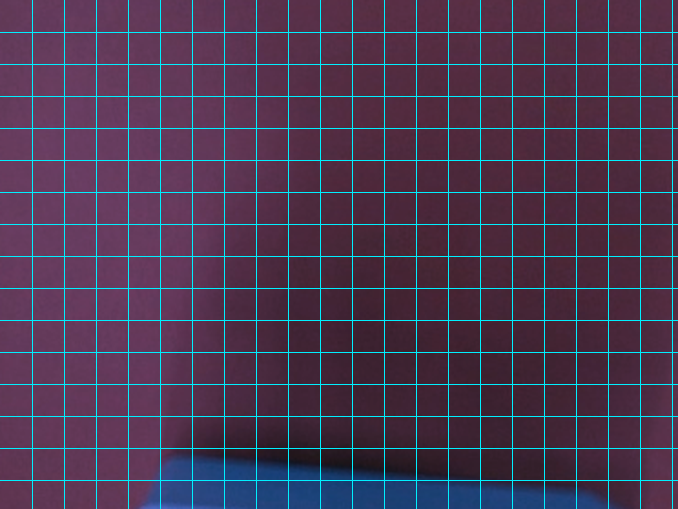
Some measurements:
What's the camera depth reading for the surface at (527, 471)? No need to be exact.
roughly 0.43 m
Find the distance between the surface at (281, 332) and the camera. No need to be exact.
roughly 0.41 m
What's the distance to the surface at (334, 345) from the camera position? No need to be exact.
roughly 0.41 m
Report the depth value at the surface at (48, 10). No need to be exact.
roughly 0.38 m
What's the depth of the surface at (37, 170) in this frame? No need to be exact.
roughly 0.38 m
